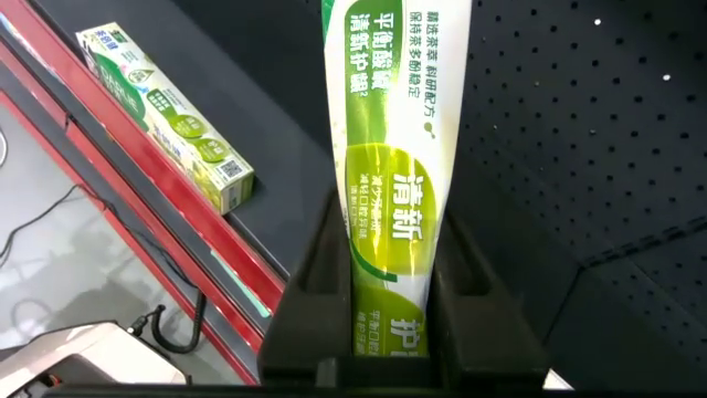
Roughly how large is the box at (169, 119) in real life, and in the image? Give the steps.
Physical size: about 22.7 cm
Edges: (87, 30), (244, 199)
Size in pixels = sqrt((244 - 87)^2 + (199 - 30)^2) = 231 px
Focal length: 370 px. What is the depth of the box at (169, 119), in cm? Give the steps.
Depth = focal length * physical size / size in pixels = 370 * 22.7 / 231 = 36.4 cm
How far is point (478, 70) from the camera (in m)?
0.424
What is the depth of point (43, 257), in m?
1.118
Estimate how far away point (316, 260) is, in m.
0.090
